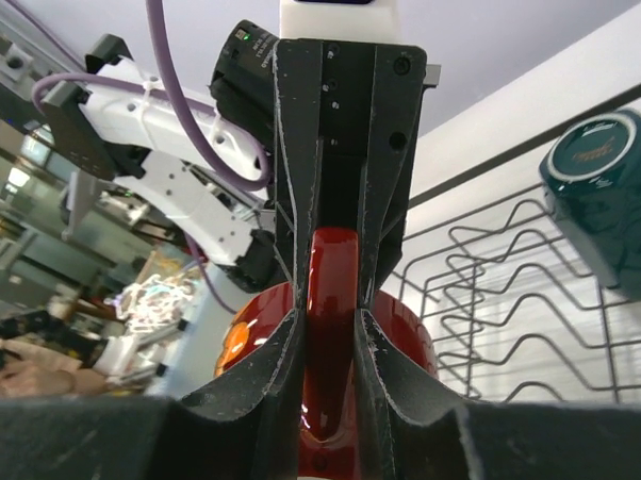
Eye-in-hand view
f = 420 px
[request] remaining fingertip advance to the teal mug? Use a full sentence.
[reply] The forward distance from the fingertips along the gripper's pointing direction to the teal mug is 8.9cm.
[request] Which way should the end effector shift to line up with the teal mug, left or right? Use a full sentence.
[reply] To bring the tool in line with the teal mug, nudge it right.
